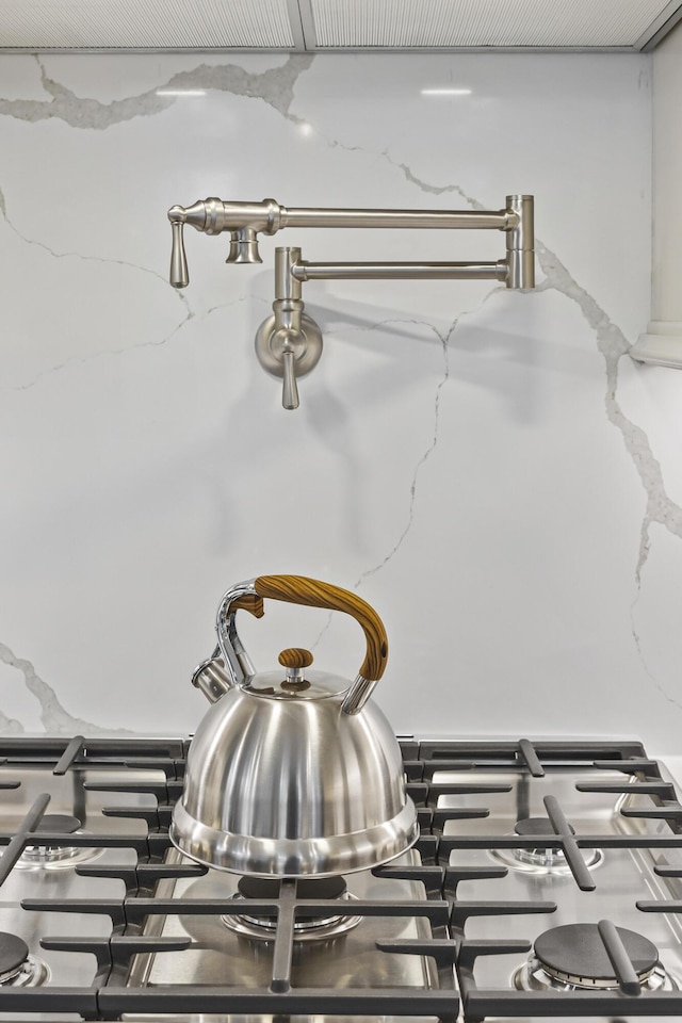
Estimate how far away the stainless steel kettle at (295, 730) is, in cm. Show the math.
Edge pixels: (293, 575), (295, 880)
Physical size ≈ 26.6 cm
Apparent size = √((295 − 293)² + (880 − 575)²) = 305 px
Focal length ≈ 1070 px
Distance from the camera = focal length × physical size ÷ apparent size = 1070 × 26.6 ÷ 305 = 93.3 cm
